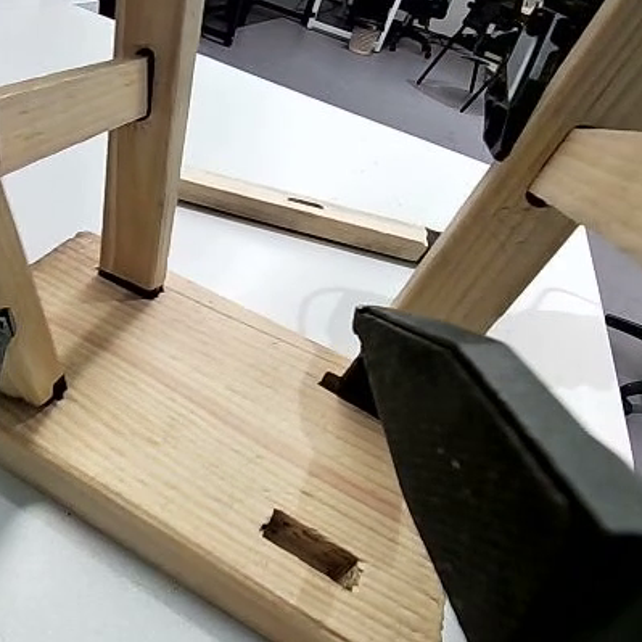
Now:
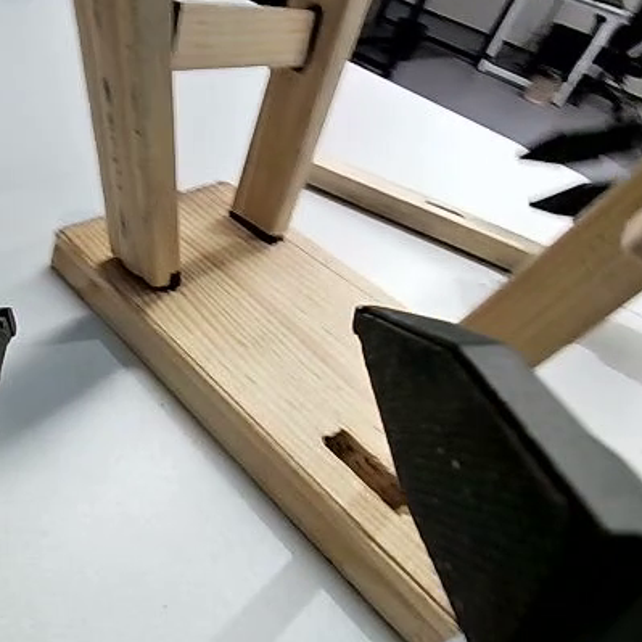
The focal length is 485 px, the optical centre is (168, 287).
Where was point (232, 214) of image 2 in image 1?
[102, 273]
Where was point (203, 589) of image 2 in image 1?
out of view
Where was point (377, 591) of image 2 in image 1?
out of view
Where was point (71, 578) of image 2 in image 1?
out of view
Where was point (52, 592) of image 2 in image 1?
out of view
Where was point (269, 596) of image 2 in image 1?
out of view
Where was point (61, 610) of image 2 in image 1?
out of view
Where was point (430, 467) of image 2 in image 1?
on the gripper
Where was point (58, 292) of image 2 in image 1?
out of view
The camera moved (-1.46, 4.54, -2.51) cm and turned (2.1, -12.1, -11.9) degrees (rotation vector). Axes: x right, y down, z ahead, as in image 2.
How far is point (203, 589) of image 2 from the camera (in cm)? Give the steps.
In image 1: out of view, so can't triangulate
Depth by eye: about 16.2 cm
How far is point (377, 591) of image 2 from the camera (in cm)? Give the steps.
In image 1: out of view, so can't triangulate
Depth by eye: about 16.1 cm
